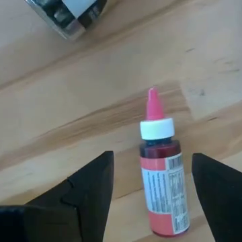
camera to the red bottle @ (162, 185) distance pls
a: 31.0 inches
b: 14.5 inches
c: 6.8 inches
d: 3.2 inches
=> c
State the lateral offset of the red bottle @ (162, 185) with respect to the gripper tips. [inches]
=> right 0.5 inches
